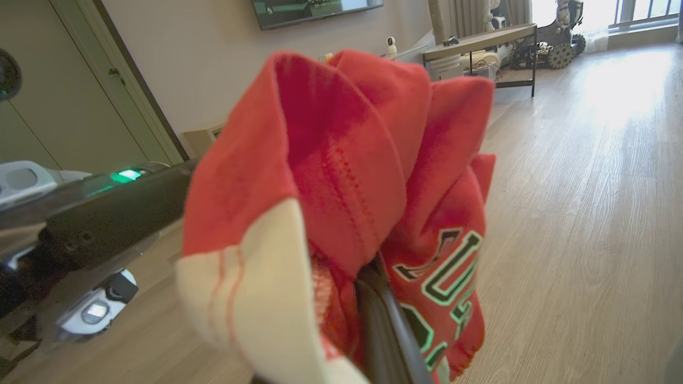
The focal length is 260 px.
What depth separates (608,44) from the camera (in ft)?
8.076

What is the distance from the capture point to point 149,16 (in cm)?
140.4

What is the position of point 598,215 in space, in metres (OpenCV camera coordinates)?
(0.776, 0.072, 0.777)

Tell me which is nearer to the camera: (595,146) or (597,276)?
(597,276)

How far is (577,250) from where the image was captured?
695 millimetres

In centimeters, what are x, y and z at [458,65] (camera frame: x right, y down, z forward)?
(94.2, -101.0, 209.8)

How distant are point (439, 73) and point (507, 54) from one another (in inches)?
53.69

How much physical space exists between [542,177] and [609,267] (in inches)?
18.84

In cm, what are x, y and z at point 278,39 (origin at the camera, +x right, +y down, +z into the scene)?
(-43.4, -107.6, 185.4)

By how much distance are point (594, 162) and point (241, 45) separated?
1.967 metres

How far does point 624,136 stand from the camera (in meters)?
1.106

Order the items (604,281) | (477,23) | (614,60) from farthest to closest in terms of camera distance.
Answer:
1. (477,23)
2. (614,60)
3. (604,281)

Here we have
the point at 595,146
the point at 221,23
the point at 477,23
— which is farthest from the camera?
the point at 477,23

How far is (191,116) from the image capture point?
1626mm

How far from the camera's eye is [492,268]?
2.392 ft

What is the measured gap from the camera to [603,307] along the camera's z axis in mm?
553

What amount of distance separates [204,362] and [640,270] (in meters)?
1.115

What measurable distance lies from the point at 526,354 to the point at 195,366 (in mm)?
798

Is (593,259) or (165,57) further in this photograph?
(165,57)

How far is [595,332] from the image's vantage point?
0.518m

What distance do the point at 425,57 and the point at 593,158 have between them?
1.345 metres

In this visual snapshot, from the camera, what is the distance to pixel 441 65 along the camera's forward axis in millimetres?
2065

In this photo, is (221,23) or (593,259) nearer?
(593,259)
